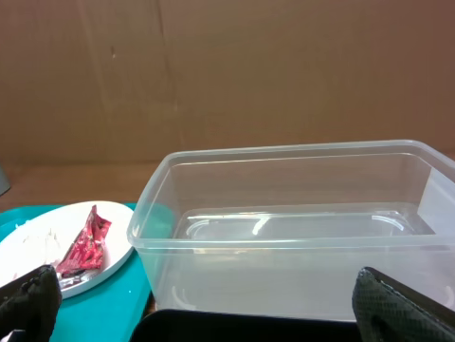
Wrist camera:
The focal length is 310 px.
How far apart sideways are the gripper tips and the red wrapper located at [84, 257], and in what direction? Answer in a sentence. The lateral move that lines the hand up with the red wrapper located at [84, 257] is 14.3 cm to the left.
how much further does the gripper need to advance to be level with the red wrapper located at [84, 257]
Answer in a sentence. Depth-wise, along the approach, the red wrapper located at [84, 257] lies in front of the fingers by 21.2 cm.
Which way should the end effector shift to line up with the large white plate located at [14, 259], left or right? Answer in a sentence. The large white plate located at [14, 259] is positioned to the gripper's left.
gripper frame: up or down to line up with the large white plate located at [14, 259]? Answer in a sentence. To aim directly at the large white plate located at [14, 259], the end effector must shift, in its own frame, down.
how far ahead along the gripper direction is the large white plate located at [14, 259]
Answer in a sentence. Depth-wise, along the approach, the large white plate located at [14, 259] lies in front of the fingers by 22.1 cm.
